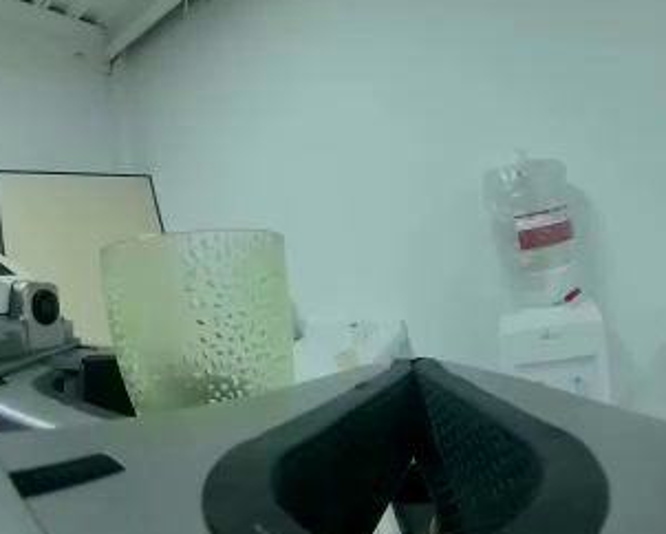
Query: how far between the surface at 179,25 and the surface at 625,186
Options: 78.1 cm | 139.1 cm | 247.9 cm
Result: 247.9 cm
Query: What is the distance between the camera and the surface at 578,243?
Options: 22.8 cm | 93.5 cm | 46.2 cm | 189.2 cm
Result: 93.5 cm
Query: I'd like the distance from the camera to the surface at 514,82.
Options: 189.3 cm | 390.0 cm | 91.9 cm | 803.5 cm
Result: 91.9 cm
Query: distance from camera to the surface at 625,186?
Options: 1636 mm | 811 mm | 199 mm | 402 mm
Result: 811 mm
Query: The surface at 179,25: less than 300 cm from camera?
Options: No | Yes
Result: Yes
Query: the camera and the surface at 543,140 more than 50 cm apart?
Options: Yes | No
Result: Yes
